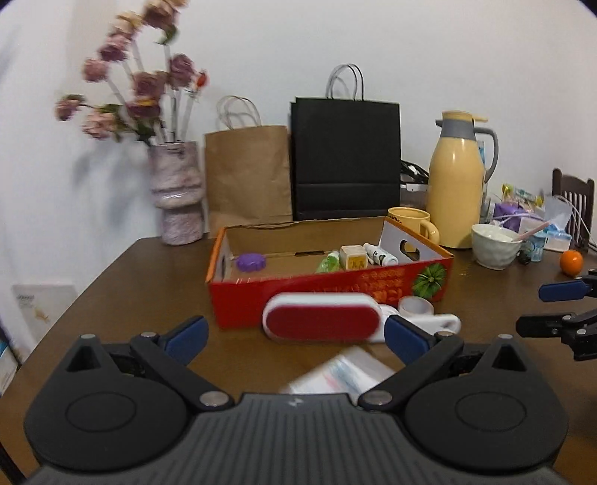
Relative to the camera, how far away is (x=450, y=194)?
53.8 cm

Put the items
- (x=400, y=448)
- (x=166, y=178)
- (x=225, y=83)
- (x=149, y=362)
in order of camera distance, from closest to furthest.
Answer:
(x=400, y=448) < (x=149, y=362) < (x=166, y=178) < (x=225, y=83)

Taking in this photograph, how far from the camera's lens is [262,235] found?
533 millimetres

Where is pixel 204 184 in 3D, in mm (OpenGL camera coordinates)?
(-229, 159, -647)

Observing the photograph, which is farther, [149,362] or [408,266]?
[408,266]

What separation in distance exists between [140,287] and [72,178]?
1.742ft

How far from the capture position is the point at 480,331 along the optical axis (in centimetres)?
29.8

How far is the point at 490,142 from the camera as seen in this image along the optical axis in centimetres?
72.3

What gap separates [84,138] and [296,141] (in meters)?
0.626

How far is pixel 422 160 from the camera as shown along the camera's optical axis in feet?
2.411

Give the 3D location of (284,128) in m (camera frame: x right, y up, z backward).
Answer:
(-0.030, 0.284, -0.614)

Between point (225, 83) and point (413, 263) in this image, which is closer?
point (413, 263)

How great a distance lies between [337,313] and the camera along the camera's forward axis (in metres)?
0.288

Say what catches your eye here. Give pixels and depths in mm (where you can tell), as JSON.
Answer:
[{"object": "small white bottle", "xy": [380, 256], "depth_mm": 477}, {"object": "orange", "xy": [571, 262]}, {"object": "small yellow-and-white carton", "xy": [353, 257], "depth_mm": 464}, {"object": "brown table", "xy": [123, 295], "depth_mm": 406}]

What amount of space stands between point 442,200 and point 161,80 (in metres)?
0.642

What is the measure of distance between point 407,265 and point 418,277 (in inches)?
1.13

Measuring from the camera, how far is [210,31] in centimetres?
54.1

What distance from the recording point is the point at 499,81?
0.648 meters
